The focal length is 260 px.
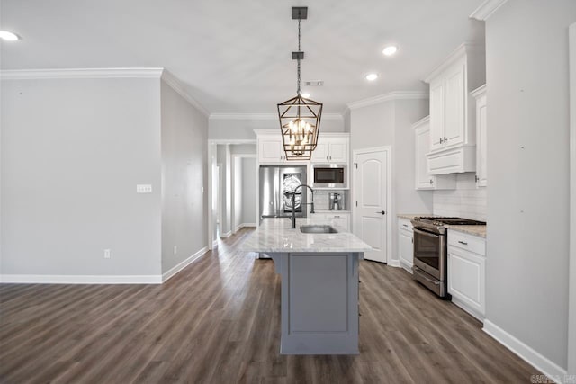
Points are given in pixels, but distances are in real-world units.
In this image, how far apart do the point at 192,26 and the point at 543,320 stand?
3758mm

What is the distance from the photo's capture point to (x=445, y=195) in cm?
389

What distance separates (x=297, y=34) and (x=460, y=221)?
9.15 feet

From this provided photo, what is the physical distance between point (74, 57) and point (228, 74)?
71.8 inches

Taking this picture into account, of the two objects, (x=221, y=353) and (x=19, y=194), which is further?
(x=19, y=194)

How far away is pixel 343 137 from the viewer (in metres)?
5.03

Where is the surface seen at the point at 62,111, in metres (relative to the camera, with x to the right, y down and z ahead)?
(-3.08, -1.09, 3.56)

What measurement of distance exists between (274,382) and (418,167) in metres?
3.69

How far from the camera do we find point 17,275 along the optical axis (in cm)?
355

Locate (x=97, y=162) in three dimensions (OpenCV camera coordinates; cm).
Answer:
(-258, -40, 354)

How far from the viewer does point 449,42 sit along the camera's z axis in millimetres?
2871

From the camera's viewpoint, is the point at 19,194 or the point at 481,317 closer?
the point at 481,317

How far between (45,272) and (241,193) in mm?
5812

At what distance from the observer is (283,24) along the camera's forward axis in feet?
8.29

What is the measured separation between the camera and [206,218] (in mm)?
5406

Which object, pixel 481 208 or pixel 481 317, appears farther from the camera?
pixel 481 208

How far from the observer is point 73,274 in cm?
354

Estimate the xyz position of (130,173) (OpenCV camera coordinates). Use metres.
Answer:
(-2.13, -0.26, 3.53)

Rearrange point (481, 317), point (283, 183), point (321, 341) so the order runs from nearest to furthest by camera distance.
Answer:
point (321, 341) → point (481, 317) → point (283, 183)

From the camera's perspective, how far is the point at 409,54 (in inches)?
123

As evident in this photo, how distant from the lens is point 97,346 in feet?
6.91

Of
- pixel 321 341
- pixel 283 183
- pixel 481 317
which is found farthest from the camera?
pixel 283 183

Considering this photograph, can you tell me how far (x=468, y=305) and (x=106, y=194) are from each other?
4.51 metres
